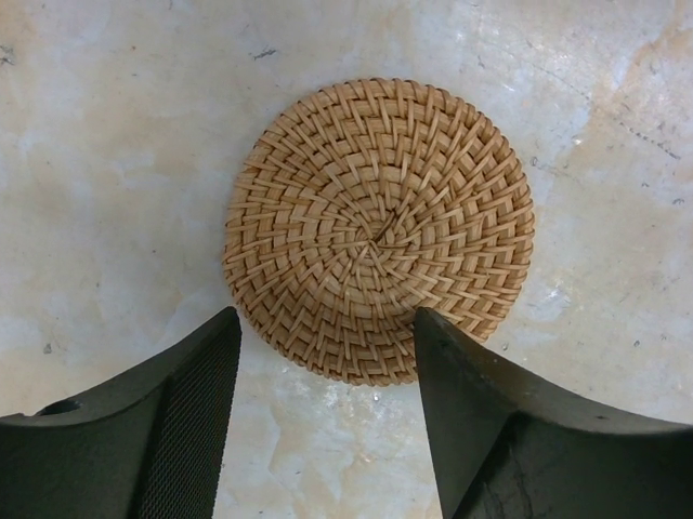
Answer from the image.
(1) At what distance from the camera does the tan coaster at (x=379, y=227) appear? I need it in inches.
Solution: I'd say 5.8 inches.
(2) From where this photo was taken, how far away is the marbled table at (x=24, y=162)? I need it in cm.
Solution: I'd say 15.2 centimetres.
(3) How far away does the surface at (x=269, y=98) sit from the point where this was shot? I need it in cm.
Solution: Close to 14.6 centimetres.
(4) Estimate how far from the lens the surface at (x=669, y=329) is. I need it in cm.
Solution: Around 15.8 centimetres.
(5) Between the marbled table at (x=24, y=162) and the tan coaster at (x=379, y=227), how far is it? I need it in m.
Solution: Close to 0.121 metres.
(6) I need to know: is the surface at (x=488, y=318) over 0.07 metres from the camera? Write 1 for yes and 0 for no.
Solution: 1
